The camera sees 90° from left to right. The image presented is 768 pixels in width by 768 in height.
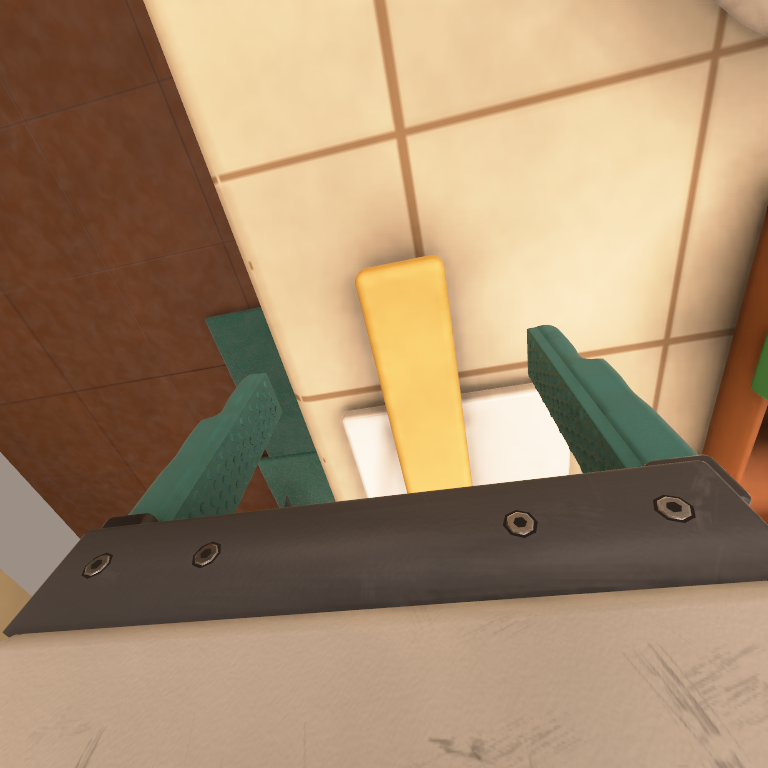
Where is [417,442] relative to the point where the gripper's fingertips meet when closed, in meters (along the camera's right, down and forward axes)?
(0.014, 0.036, 0.059)

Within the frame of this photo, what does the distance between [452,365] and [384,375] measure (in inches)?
1.32

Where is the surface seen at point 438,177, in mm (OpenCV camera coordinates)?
(24, -90, 169)

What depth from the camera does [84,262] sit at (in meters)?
1.10

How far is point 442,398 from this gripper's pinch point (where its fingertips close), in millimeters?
52

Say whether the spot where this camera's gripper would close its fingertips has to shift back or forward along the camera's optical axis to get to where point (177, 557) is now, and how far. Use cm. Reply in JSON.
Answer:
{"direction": "back", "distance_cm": 8.8}

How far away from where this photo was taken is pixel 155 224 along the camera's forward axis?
3.423 ft

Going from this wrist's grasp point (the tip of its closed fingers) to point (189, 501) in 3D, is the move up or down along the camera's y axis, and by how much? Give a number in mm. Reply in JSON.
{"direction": "down", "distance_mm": 35}

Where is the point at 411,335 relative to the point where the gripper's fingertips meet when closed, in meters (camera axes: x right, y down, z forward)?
(0.008, -0.018, 0.027)

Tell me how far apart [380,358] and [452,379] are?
0.04 meters

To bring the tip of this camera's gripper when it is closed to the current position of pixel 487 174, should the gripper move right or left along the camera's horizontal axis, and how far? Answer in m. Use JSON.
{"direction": "right", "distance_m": 0.041}

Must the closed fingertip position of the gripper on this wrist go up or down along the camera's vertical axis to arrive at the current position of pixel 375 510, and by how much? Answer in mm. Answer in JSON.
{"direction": "down", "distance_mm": 25}

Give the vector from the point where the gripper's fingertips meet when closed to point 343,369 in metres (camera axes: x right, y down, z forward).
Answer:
(-0.027, -0.004, 0.067)

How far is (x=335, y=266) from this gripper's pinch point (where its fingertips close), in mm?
71

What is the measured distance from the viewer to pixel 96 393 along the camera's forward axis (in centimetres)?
133.7

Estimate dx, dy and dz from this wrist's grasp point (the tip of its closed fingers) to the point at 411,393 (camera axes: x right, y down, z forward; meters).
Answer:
(0.010, 0.009, 0.043)

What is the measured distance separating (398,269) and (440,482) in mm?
126

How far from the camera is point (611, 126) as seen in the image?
15.7 cm

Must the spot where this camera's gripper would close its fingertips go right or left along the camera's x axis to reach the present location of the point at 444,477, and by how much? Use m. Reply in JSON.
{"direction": "right", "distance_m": 0.031}

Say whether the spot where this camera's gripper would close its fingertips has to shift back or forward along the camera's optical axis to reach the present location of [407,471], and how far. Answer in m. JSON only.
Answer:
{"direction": "forward", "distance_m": 0.070}
